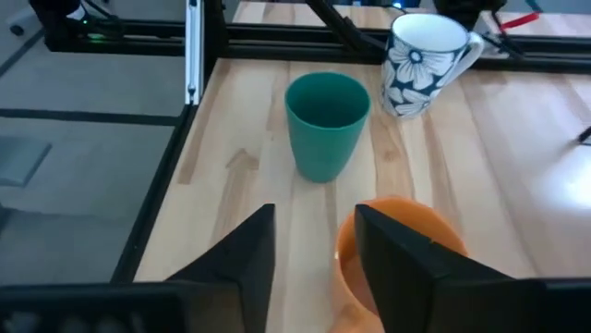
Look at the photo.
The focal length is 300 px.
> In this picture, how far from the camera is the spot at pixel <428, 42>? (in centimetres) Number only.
32.1
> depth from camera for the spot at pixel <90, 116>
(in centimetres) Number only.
156.1
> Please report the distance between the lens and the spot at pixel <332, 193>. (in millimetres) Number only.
329
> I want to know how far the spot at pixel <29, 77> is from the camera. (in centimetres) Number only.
177.4
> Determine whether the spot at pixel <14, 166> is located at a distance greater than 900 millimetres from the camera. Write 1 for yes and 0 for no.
0
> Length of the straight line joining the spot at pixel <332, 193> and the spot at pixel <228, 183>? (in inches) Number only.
4.6
